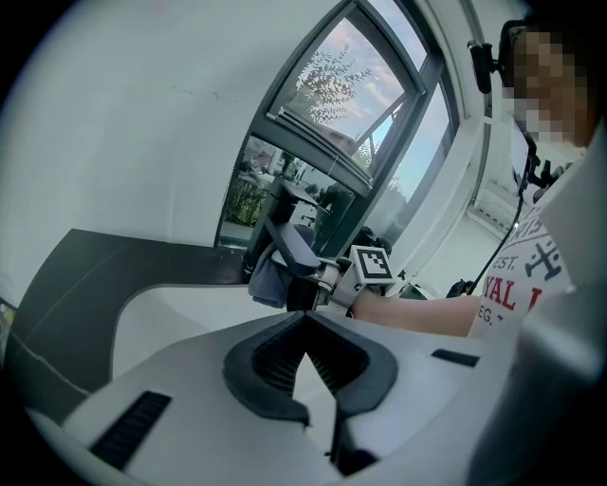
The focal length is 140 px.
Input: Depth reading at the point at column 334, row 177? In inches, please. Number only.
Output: 26.9
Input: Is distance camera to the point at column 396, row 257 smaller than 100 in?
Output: Yes
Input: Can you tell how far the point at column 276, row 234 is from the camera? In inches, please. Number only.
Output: 7.8
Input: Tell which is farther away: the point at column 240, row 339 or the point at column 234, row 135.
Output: point at column 234, row 135
